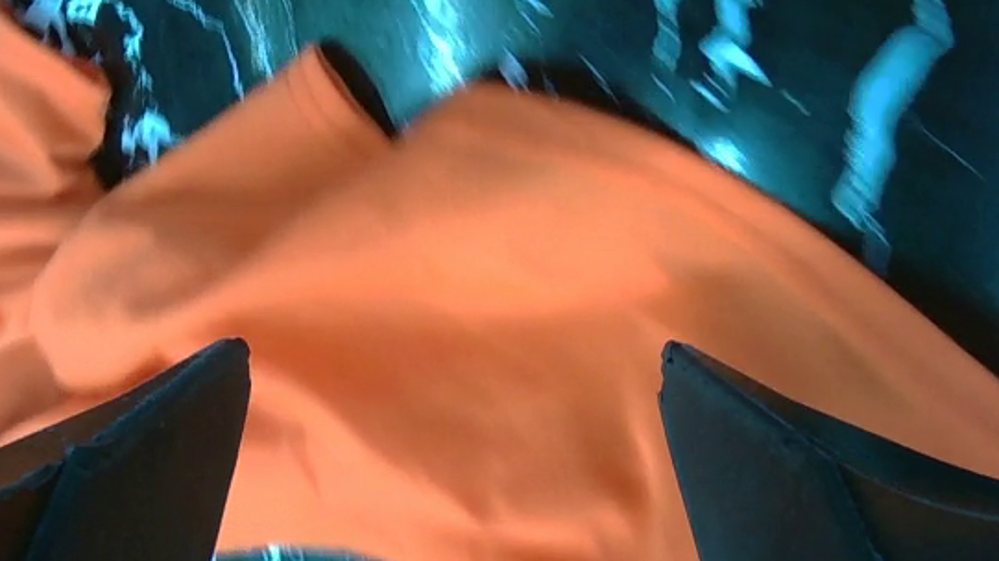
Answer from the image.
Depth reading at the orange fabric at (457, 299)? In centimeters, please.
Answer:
22.3 cm
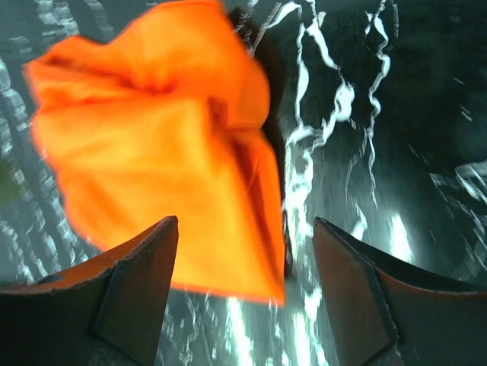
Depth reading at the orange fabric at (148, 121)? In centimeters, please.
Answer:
19.1 cm
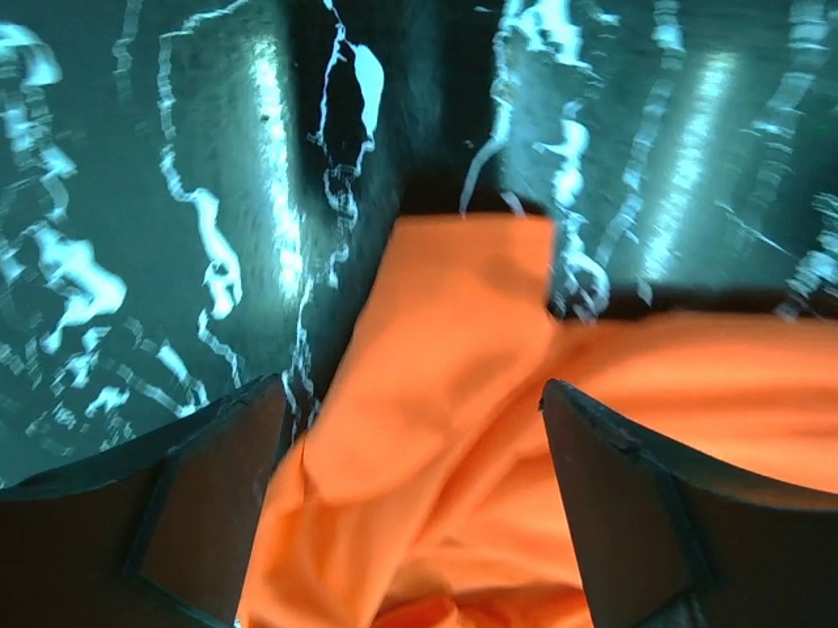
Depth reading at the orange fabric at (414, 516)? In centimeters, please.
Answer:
20.0 cm
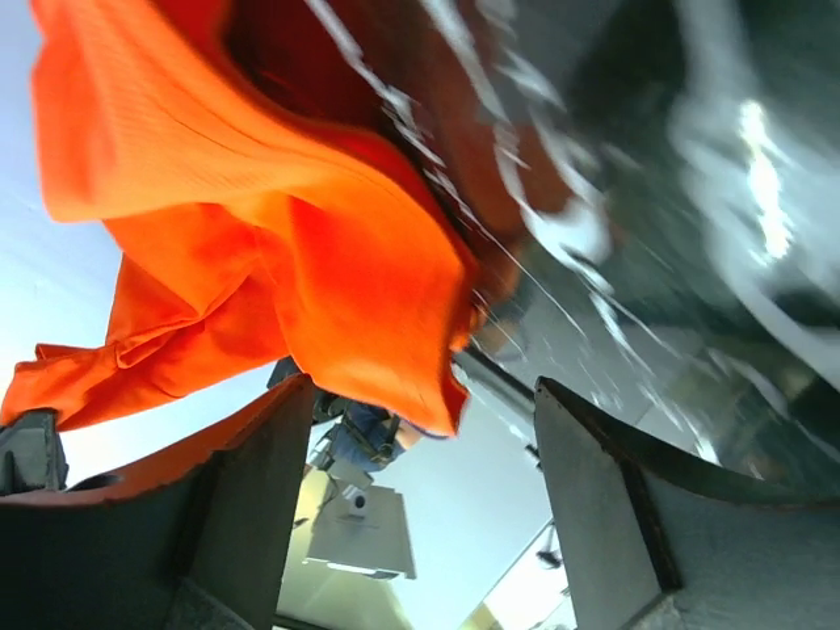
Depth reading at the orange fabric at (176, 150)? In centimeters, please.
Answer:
10.6 cm
